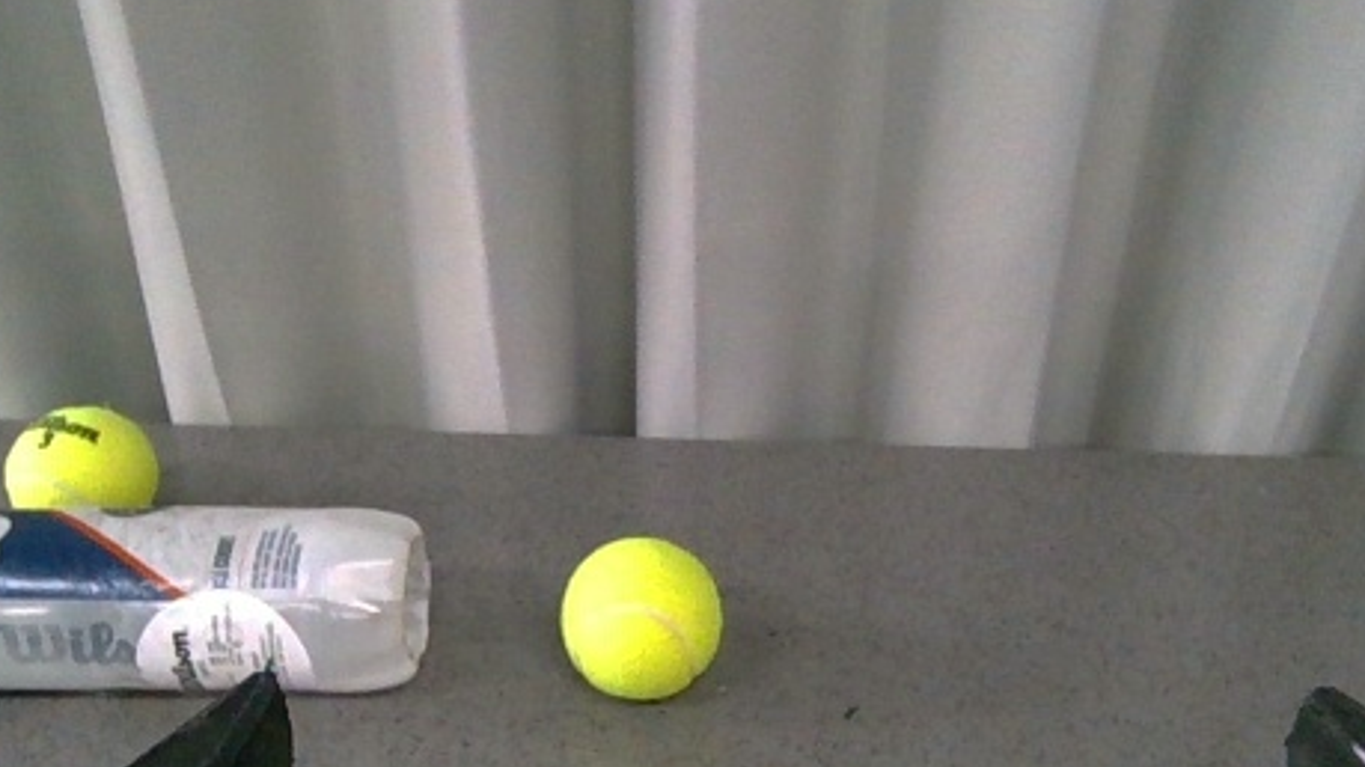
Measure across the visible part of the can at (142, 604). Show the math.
Physical span ~ 7.3 cm
Endpoints: (142, 512), (142, 688)
Apparent span = 688 - 512 = 176 px
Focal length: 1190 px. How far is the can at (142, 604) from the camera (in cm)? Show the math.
Distance from the camera = focal length * physical span / apparent span = 1190 * 7.3 / 176 = 49.4 cm
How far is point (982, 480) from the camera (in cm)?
67.1
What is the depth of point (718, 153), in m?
0.604
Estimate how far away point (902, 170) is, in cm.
63.0
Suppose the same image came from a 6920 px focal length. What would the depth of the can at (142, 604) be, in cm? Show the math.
Distance from the camera = focal length * physical span / apparent span = 6920 * 7.3 / 176 = 287.0 cm
